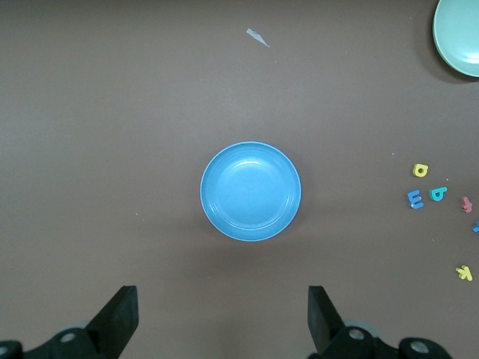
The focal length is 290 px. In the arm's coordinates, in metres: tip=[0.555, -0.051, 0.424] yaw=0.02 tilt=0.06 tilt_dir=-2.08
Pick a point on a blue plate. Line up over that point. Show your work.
Blue plate: pixel (250, 191)
Where the gripper would land: (243, 184)
Gap right in the image ≈ 0.015 m
Gap up in the image ≈ -0.013 m
Image right, in the arm's axes = (cos(yaw), sin(yaw)) = (cos(0.02), sin(0.02)) = (1.000, 0.020)
Image up, in the arm's axes = (-sin(yaw), cos(yaw)) = (-0.020, 1.000)
Move = gap right · image right + gap up · image up = 0.015 · (1.000, 0.020) + (-0.013) · (-0.020, 1.000) = (0.015, -0.013) m
Goal = tip + move = (0.555, -0.051) + (0.015, -0.013) = (0.570, -0.064) m
Length of the move = √(0.015² + (-0.013)²) = 0.01985 m
Already lined up (within 0.02 m)? 0.01985 < 0.02, so yes
